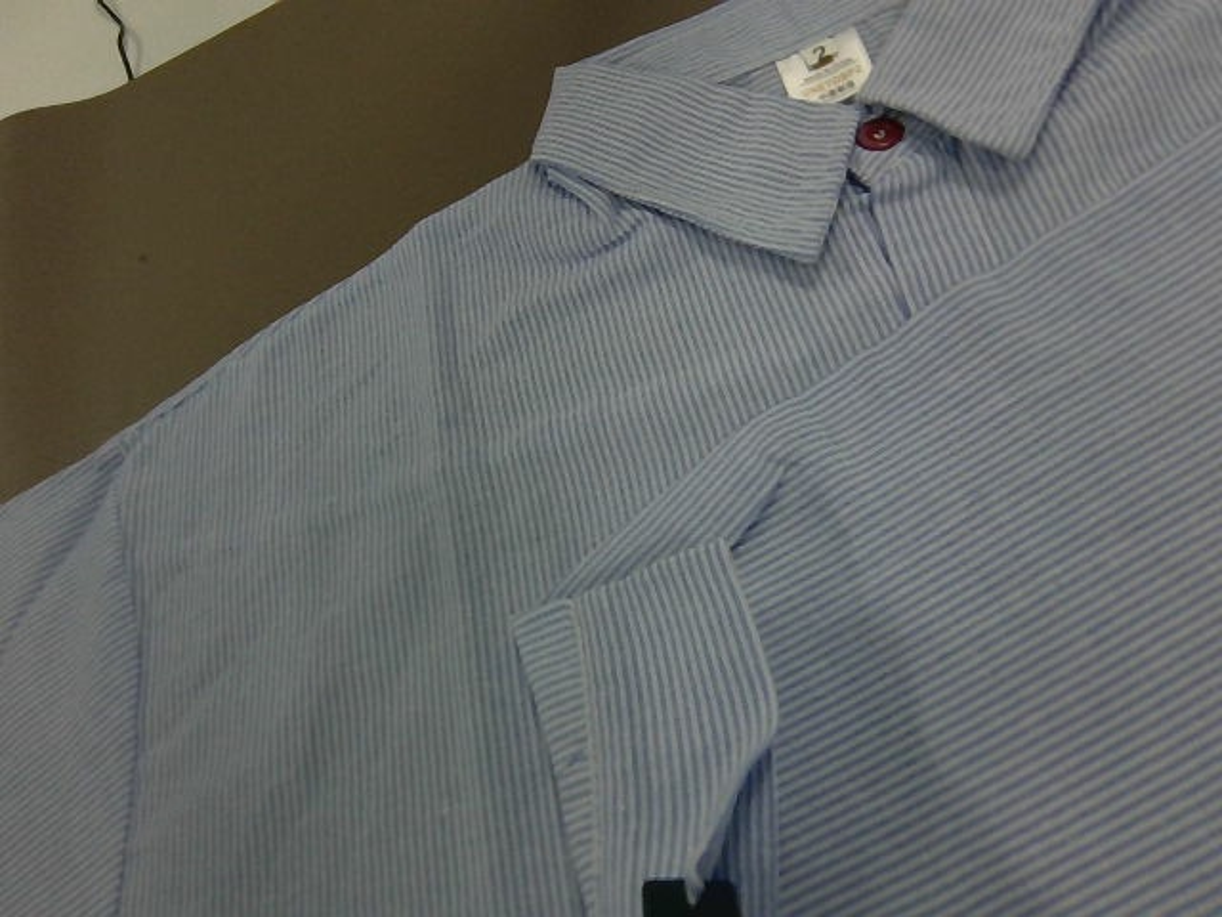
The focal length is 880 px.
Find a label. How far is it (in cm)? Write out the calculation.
Position in the image: (825, 71)
Opposite edges: (788, 89), (865, 56)
Apparent span = sqrt((865 - 788)**2 + (89 - 56)**2) = 84 px
Physical span ~ 2.5 cm
Distance = focal length * physical span / apparent span = 880 * 2.5 / 84 = 26.2 cm
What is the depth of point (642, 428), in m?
0.240
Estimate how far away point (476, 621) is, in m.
0.232
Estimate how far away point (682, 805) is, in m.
0.175
